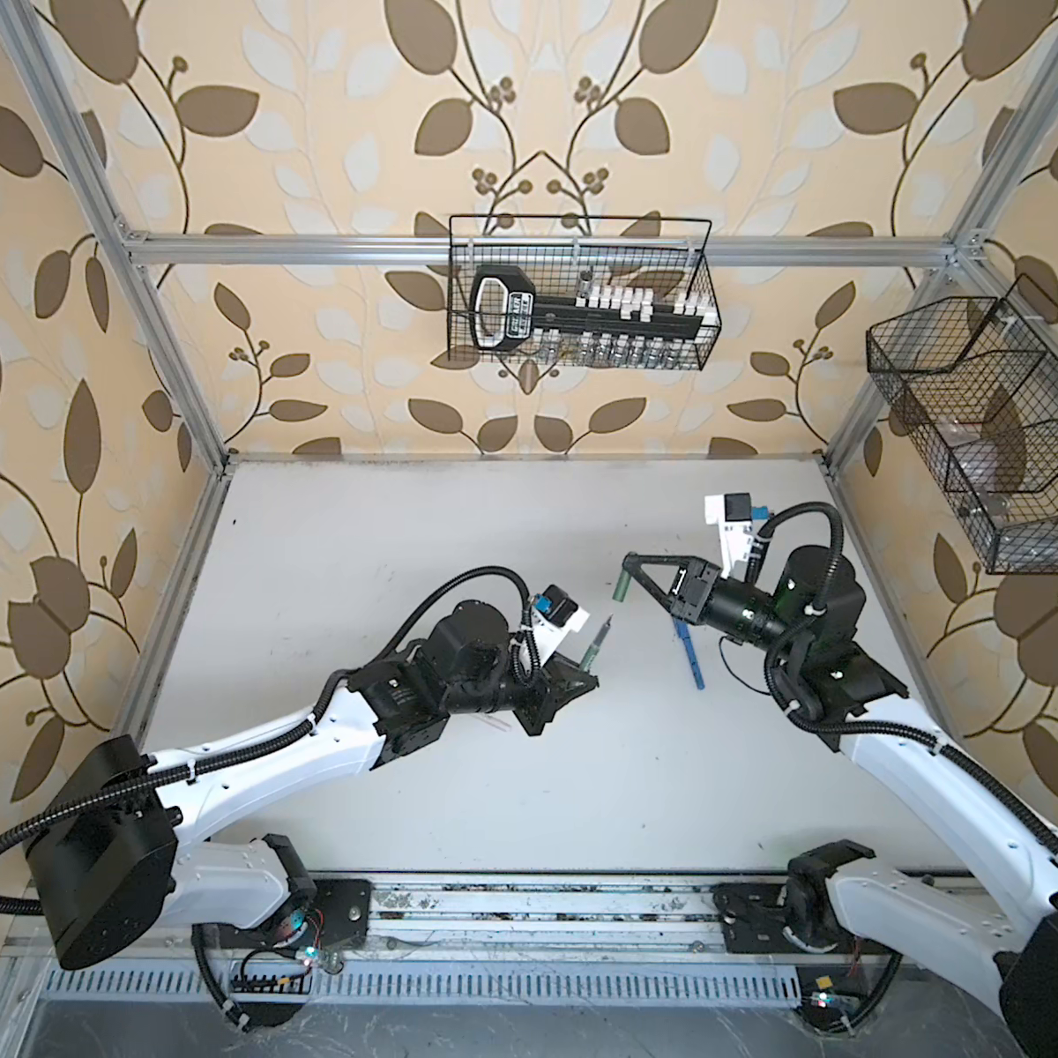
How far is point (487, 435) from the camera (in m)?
1.23
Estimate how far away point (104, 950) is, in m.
0.43
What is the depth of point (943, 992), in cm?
70.7
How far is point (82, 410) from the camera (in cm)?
87.8
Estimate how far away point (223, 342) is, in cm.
107.3
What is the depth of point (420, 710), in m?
0.58
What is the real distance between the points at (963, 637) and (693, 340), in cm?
59.1
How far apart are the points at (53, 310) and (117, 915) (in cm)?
73.1
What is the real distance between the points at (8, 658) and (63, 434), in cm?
28.5
